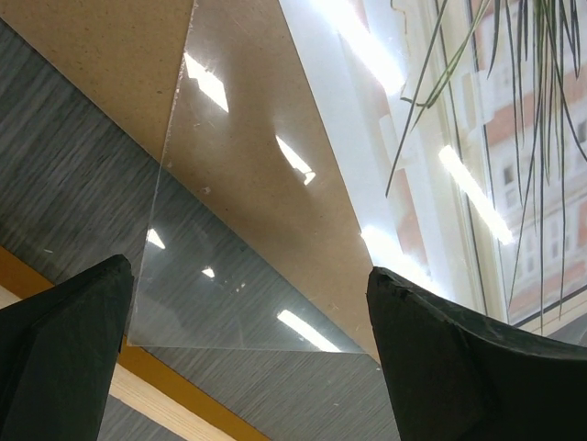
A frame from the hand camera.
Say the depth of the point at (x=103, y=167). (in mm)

Roughly 139 mm from the viewpoint.

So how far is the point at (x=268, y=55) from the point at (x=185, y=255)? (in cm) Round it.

That's roughly 9 cm.

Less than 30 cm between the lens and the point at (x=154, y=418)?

Yes

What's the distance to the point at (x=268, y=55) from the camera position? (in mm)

Close to 139 mm.

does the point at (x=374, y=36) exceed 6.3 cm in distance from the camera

Yes

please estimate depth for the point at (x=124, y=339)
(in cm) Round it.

The point at (x=124, y=339) sits about 17 cm away.

